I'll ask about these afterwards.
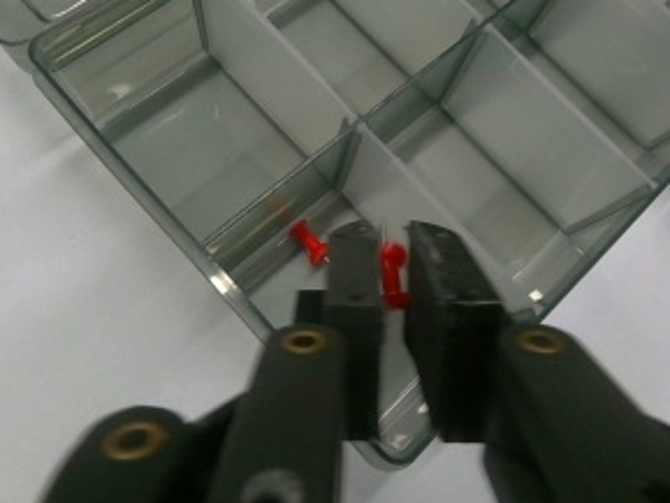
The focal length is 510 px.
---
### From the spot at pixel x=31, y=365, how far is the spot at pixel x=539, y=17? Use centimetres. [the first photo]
A straight line from the spot at pixel x=31, y=365 to the spot at pixel x=539, y=17 would be 19.8 centimeters long.

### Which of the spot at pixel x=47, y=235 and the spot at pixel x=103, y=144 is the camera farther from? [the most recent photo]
Measured from the camera, the farther of the spot at pixel x=47, y=235 and the spot at pixel x=103, y=144 is the spot at pixel x=47, y=235.

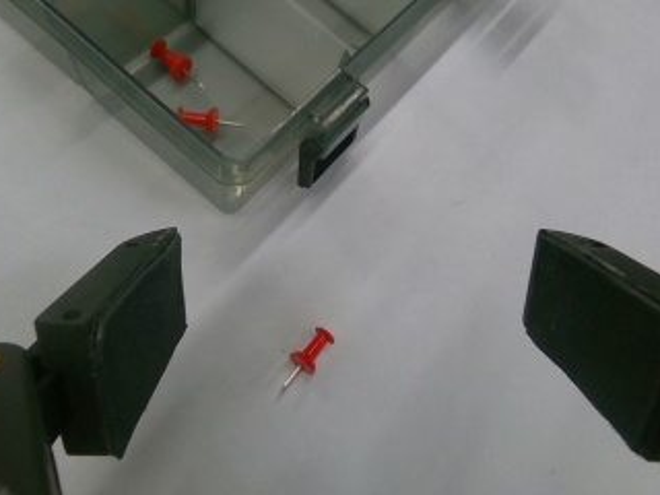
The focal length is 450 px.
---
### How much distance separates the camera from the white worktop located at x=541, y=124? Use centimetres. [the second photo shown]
From where the picture was taken, the white worktop located at x=541, y=124 is about 19.1 centimeters away.

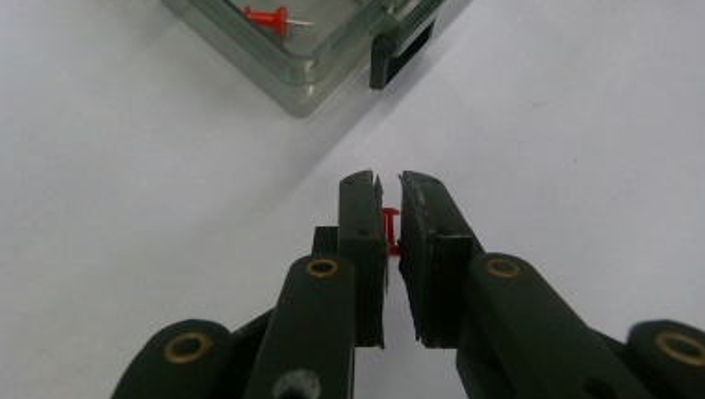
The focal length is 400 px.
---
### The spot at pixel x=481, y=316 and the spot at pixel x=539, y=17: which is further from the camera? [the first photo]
Given the spot at pixel x=481, y=316 and the spot at pixel x=539, y=17, the farther one from the lens is the spot at pixel x=539, y=17.

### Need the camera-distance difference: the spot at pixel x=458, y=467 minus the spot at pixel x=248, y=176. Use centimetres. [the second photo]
Seen from the camera, the spot at pixel x=458, y=467 lies further off than the spot at pixel x=248, y=176 by about 2.9 centimeters.

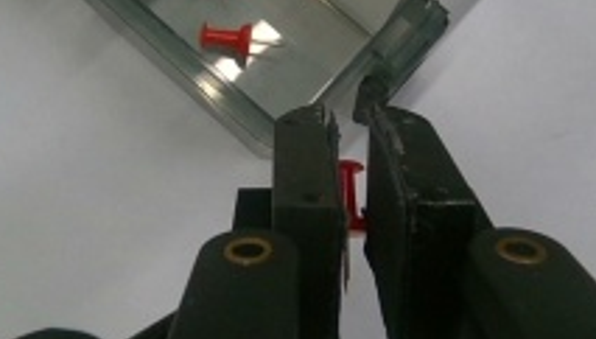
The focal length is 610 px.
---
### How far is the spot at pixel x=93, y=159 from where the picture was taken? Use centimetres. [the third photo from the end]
The spot at pixel x=93, y=159 lies at roughly 14.1 centimeters from the camera.

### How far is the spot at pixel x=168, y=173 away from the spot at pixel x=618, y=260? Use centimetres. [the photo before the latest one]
In the real scene, the spot at pixel x=168, y=173 and the spot at pixel x=618, y=260 are separated by 15.2 centimeters, point to point.

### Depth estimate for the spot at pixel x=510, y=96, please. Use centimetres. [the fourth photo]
The spot at pixel x=510, y=96 lies at roughly 17.6 centimeters from the camera.

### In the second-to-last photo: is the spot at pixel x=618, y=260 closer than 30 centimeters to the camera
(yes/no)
yes

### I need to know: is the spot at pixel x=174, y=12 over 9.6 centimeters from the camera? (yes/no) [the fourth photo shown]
yes

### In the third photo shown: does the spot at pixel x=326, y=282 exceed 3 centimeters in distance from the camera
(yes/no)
yes

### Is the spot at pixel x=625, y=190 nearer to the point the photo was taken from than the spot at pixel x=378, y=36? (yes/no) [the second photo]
no

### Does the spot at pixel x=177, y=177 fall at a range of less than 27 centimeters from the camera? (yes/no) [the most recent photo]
yes

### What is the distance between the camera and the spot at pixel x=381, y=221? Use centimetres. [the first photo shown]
The spot at pixel x=381, y=221 is at a depth of 15.2 centimeters.

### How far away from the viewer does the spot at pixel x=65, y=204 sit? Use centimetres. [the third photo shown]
The spot at pixel x=65, y=204 sits 11.8 centimeters from the camera.

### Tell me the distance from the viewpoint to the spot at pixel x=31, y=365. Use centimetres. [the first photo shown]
Seen from the camera, the spot at pixel x=31, y=365 lies at a depth of 14.0 centimeters.

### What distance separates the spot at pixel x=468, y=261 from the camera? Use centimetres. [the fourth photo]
The distance from the camera to the spot at pixel x=468, y=261 is 7.4 centimeters.

